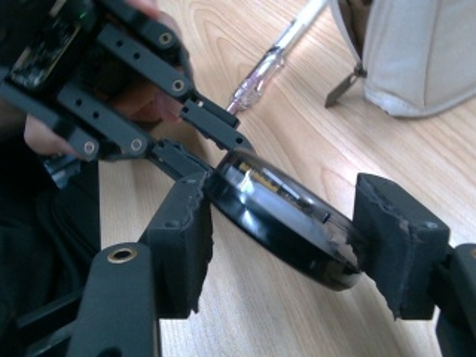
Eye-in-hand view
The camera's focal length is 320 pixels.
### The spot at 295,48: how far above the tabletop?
roughly 0.0 centimetres

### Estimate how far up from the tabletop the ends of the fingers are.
roughly 3.7 centimetres

